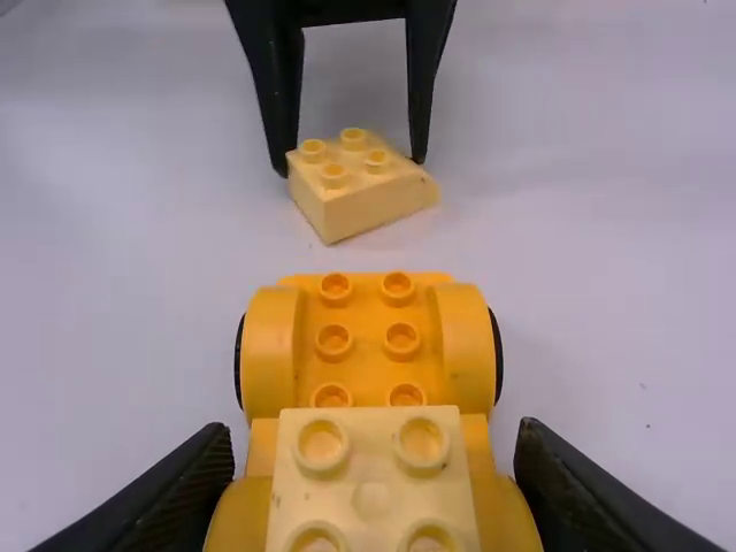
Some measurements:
**If you spun the picture half a turn, which of the paler block located at <372, 480> or the studded yellow block located at <351, 184> would sit higher in the frame?
a. the paler block
b. the studded yellow block**
a.

**For a loop over y counting up from 0 in top-left-origin pixel coordinates, which is reached first, the studded yellow block located at <351, 184> or the paler block located at <372, 480>?
a. the paler block
b. the studded yellow block**
b.

